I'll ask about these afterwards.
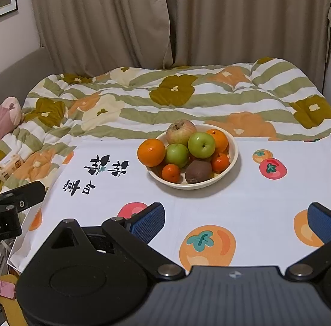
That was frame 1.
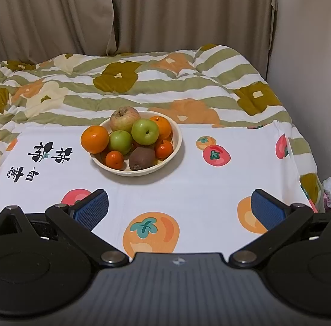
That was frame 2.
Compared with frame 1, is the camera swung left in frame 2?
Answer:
no
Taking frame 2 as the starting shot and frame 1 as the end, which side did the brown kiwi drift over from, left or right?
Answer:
left
